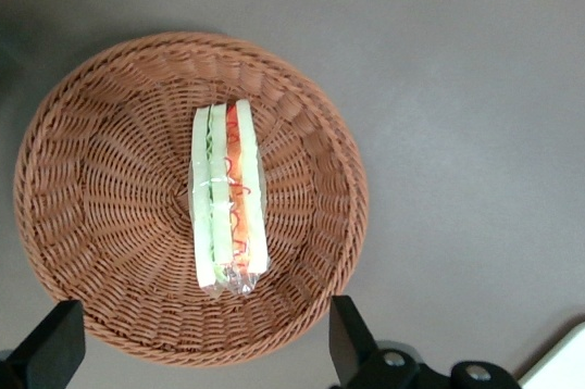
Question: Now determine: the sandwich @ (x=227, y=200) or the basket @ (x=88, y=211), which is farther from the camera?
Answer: basket

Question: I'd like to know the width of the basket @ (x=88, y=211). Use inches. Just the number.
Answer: 11.3

